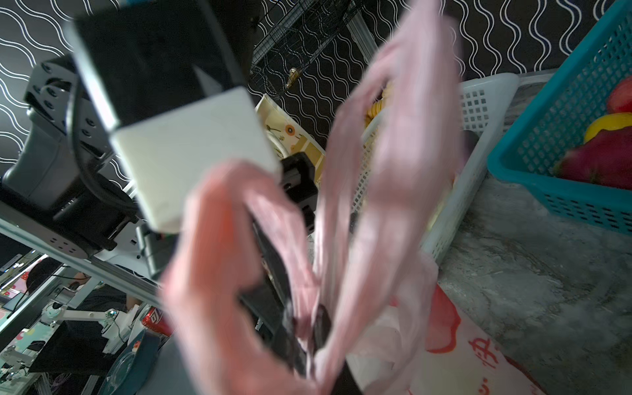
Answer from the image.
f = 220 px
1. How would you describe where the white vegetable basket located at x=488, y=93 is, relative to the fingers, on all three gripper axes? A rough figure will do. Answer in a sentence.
Relative to the gripper's fingertips, the white vegetable basket is positioned 30 centimeters right, 6 centimeters up and 32 centimeters forward.
